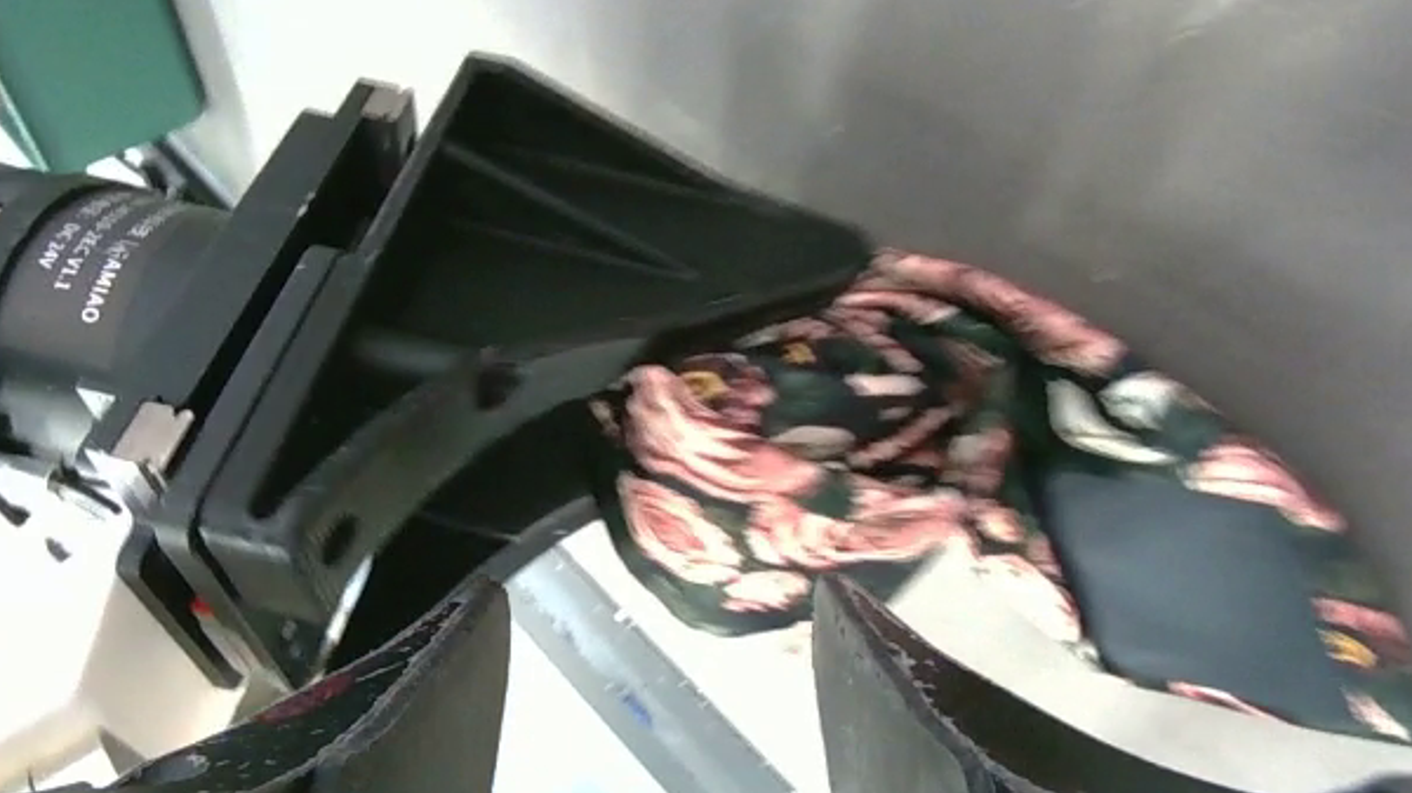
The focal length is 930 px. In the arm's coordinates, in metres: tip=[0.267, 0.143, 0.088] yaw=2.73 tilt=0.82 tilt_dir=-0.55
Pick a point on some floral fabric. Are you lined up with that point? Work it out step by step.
Floral fabric: pixel (881, 431)
Spot straight below the gripper: (724, 547)
Offset right in the picture ≈ 0.009 m
Offset up in the picture ≈ 0.016 m
Picture right, in the arm's axes = (cos(yaw), sin(yaw)) = (cos(2.73), sin(2.73)) = (-0.916, 0.400)
Picture up, in the arm's axes = (-sin(yaw), cos(yaw)) = (-0.400, -0.916)
Move = offset right × picture right + offset up × picture up = 0.009 × (-0.916, 0.400) + 0.016 × (-0.400, -0.916) = (-0.015, -0.011) m
Target = tip + move = (0.267, 0.143) + (-0.015, -0.011) = (0.252, 0.132) m
Distance to move = √((-0.015)² + (-0.011)²) = 0.019 m
Lined up (within 0.02 m)? 0.019 < 0.02, so yes
